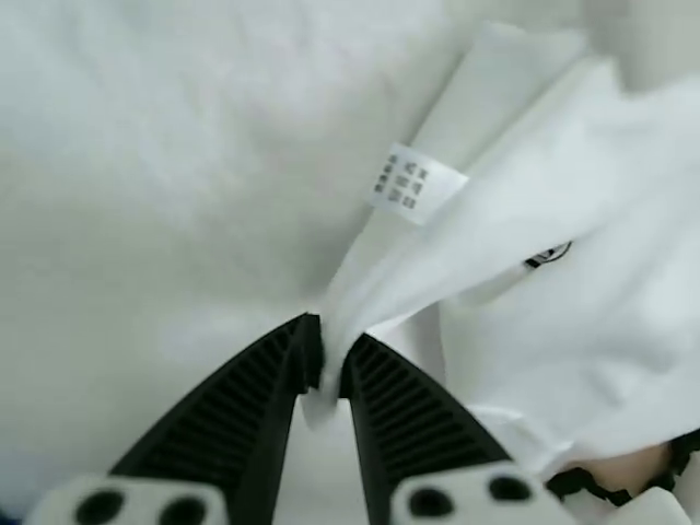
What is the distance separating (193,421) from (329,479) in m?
0.135

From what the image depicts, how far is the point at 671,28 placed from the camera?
0.439ft

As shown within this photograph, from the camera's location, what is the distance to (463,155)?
0.137m

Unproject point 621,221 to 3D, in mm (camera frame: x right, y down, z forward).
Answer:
(82, -12, 150)

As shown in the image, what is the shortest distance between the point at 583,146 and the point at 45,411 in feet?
0.677

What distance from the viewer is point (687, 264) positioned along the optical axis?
0.513 ft

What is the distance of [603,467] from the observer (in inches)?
8.50

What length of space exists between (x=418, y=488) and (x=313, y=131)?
10.3 cm

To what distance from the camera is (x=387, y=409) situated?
98mm

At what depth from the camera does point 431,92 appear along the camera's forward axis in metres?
0.141

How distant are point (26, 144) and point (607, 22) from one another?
6.57 inches

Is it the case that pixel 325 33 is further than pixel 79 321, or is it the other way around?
pixel 79 321

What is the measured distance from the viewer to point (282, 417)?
0.349ft

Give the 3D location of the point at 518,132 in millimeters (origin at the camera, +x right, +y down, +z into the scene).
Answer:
(46, -35, 134)

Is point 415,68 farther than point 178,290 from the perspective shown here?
No

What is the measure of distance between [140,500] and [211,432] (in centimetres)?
2.0

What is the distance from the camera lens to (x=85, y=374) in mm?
180

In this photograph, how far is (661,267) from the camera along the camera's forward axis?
156 mm

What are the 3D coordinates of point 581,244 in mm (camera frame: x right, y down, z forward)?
(72, -6, 153)

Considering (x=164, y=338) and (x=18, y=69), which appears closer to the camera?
(x=18, y=69)
